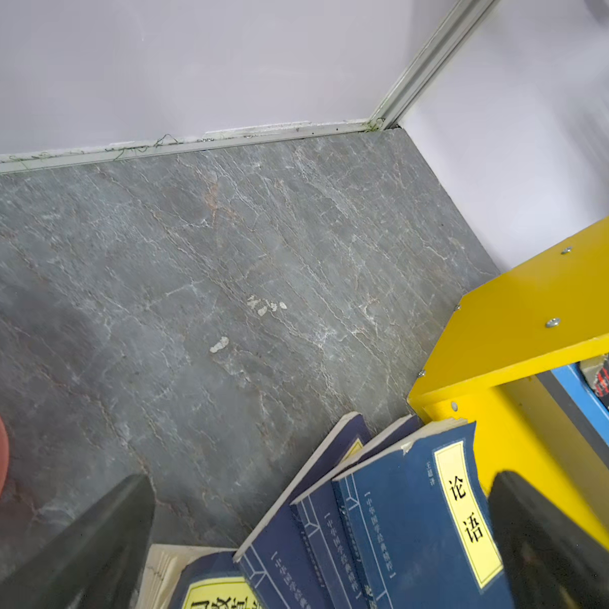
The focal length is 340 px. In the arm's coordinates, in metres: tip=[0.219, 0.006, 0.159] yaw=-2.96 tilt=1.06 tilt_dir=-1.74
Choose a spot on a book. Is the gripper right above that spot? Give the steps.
Book: at (272, 556)
Going straight down, the gripper lands at: (175, 499)
Error right in the image ≈ 0.053 m
Error up in the image ≈ -0.028 m
Image right, in the arm's axes = (cos(yaw), sin(yaw)) = (cos(-2.96), sin(-2.96)) = (-0.984, -0.181)
Image up, in the arm's axes = (-sin(yaw), cos(yaw)) = (0.181, -0.984)
Move = error right × image right + error up × image up = 0.053 × (-0.984, -0.181) + (-0.028) × (0.181, -0.984) = (-0.057, 0.018) m
New position = tip + move = (0.219, 0.006) + (-0.057, 0.018) = (0.162, 0.024) m
Distance to move = √((-0.057)² + 0.018²) = 0.060 m
Lined up (within 0.02 m)? 0.060 ≥ 0.02, so no
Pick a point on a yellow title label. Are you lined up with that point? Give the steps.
Yellow title label: at (451, 462)
Going straight down, the gripper lands at: (175, 499)
Error right in the image ≈ 0.195 m
Error up in the image ≈ 0.023 m
Image right, in the arm's axes = (cos(yaw), sin(yaw)) = (cos(-2.96), sin(-2.96)) = (-0.984, -0.181)
Image up, in the arm's axes = (-sin(yaw), cos(yaw)) = (0.181, -0.984)
Move = error right × image right + error up × image up = 0.195 × (-0.984, -0.181) + 0.023 × (0.181, -0.984) = (-0.188, -0.058) m
New position = tip + move = (0.219, 0.006) + (-0.188, -0.058) = (0.031, -0.052) m
Distance to move = √((-0.188)² + (-0.058)²) = 0.197 m
Lined up (within 0.02 m)? 0.197 ≥ 0.02, so no
